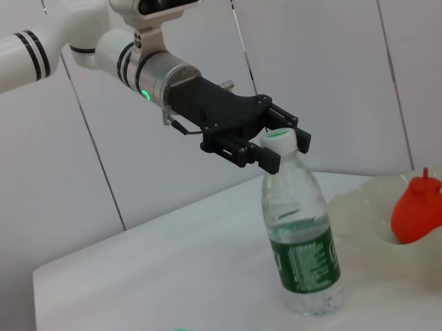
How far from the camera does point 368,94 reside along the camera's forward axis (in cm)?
73.8

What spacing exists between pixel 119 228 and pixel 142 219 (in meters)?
0.051

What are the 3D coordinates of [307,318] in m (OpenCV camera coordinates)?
(0.078, 0.146, 0.402)

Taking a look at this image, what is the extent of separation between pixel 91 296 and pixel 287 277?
33.0 cm

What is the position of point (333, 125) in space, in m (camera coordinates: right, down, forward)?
(0.216, -0.082, 0.843)

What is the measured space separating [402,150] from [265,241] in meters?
0.295

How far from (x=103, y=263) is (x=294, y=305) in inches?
16.60

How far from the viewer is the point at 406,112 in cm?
68.4

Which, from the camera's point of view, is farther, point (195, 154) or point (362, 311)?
point (195, 154)

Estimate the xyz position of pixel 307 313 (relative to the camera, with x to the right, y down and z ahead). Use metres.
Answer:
(0.079, 0.143, 0.406)

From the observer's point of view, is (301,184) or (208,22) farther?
(208,22)

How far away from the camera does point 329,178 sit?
848 millimetres

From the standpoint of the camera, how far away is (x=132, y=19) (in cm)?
40.5

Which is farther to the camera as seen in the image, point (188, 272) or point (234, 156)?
point (188, 272)

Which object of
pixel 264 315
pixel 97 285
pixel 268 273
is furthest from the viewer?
pixel 97 285

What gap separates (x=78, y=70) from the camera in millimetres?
844

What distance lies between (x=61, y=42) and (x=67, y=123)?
1.361ft

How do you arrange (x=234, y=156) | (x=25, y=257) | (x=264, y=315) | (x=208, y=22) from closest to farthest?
(x=234, y=156) < (x=264, y=315) < (x=25, y=257) < (x=208, y=22)

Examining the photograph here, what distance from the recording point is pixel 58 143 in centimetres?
84.5

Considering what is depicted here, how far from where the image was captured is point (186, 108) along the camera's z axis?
409 mm

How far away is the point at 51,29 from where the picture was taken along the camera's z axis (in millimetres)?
451

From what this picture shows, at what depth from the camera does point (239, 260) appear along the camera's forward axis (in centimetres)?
58.1

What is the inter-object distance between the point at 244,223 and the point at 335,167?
0.271m
